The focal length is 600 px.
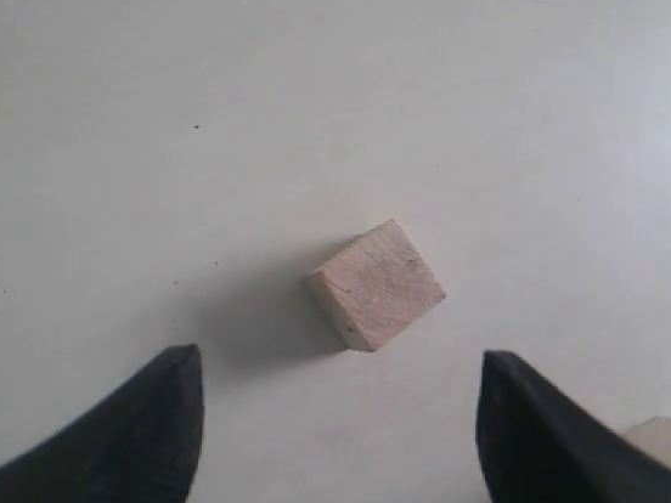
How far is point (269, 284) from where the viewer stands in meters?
0.266

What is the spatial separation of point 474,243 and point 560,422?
0.680 ft

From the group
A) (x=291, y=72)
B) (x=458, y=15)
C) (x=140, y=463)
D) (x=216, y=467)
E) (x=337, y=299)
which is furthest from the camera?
(x=458, y=15)

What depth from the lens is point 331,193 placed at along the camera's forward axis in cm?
27.8

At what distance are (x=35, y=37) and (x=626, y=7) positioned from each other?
11.82 inches

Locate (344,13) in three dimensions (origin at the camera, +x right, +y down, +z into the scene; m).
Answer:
(0.004, -0.116, 0.290)

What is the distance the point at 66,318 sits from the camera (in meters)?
0.246

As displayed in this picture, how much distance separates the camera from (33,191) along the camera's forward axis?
0.818 feet

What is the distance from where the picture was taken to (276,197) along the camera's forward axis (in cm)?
27.2

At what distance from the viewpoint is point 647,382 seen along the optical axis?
303mm

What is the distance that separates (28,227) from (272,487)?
147 mm

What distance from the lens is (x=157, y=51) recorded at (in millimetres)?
268

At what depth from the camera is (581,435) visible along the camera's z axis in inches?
3.38

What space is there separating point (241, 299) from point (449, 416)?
10.9cm

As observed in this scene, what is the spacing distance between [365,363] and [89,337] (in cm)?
11.7

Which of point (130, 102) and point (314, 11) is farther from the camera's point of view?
point (314, 11)

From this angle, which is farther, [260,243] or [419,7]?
[419,7]

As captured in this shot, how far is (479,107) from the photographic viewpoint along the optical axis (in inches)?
11.84

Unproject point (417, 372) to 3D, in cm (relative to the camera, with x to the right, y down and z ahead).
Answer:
(3.8, 5.6, 27.7)

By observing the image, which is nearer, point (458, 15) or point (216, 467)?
point (216, 467)

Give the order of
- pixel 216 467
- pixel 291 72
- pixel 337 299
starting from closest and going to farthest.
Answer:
pixel 337 299
pixel 216 467
pixel 291 72

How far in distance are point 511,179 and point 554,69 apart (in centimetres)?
6.7

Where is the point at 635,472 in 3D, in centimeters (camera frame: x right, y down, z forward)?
(3.8, 2.8, 7.7)
